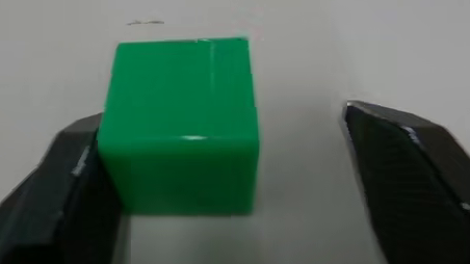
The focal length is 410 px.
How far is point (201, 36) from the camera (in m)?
0.13
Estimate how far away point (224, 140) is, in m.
0.07
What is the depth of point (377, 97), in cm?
10.9
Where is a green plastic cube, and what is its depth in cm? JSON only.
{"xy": [179, 125], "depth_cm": 7.4}
